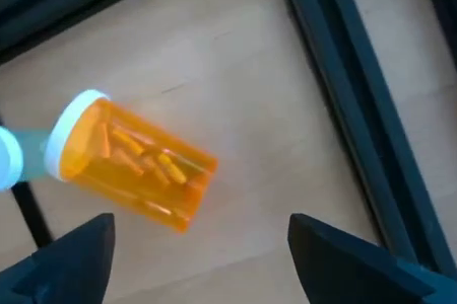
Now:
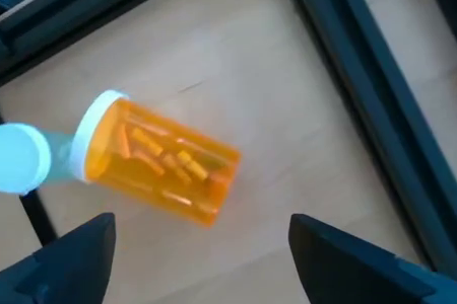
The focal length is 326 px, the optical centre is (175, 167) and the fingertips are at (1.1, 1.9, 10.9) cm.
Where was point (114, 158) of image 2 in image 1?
[92, 157]
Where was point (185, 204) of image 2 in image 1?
[162, 207]
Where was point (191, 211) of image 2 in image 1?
[167, 214]
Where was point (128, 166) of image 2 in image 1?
[107, 166]
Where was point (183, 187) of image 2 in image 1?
[161, 189]
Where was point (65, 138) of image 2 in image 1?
[44, 134]
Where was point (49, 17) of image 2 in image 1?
[31, 7]
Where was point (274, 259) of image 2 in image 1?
[251, 264]
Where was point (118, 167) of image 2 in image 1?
[95, 167]
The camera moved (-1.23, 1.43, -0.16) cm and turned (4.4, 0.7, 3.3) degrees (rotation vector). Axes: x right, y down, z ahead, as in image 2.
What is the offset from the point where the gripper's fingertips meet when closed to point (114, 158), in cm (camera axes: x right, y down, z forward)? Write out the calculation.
Same point in image 1: (92, 157)
Lens distortion: small
Corrected for the turn = (92, 157) rotated by (-4.4, -0.7, -3.3) degrees = (88, 187)
Shift in y = 187 - 158 = 29 px
Pixels from centre = 187 - 167 = 20 px
Depth = (focal length * move down - pixels from centre * move ahead) / shift = (326 * 1.43 - 20 * (-0.16)) / 29 = (466.18 - (-3.2)) / 29 = 469.38 / 29 = 16.2 cm
Right of the camera = (x - centre x) * depth / focal length = (114 - 175) * 16.2 / 326 = -3.0 cm
Down from the camera = (y - centre y) * depth / focal length = (158 - 167) * 16.2 / 326 = -0.4 cm
Offset = (right, down, depth) - fingertips = (-3.0, -0.4, 16.2) - (1.1, 1.9, 10.9) = (-4.1, -2.3, 5.3) cm
If I closed now, would that point be between the fingertips? no
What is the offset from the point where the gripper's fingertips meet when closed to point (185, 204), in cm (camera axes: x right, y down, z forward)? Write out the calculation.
Same point in image 1: (162, 207)
Lens distortion: small
Corrected for the turn = (162, 207) rotated by (-4.4, -0.7, -3.3) degrees = (161, 234)
Shift in y = 234 - 204 = 30 px
Pixels from centre = 234 - 167 = 67 px
Depth = (focal length * move down - pixels from centre * move ahead) / shift = (326 * 1.43 - 67 * (-0.16)) / 30 = (466.18 - (-10.72)) / 30 = 476.9 / 30 = 15.9 cm
Right of the camera = (x - centre x) * depth / focal length = (185 - 175) * 15.9 / 326 = 0.5 cm
Down from the camera = (y - centre y) * depth / focal length = (204 - 167) * 15.9 / 326 = 1.8 cm
Offset = (right, down, depth) - fingertips = (0.5, 1.8, 15.9) - (1.1, 1.9, 10.9) = (-0.6, -0.1, 5.0) cm
If I closed now, would that point be between the fingertips? no
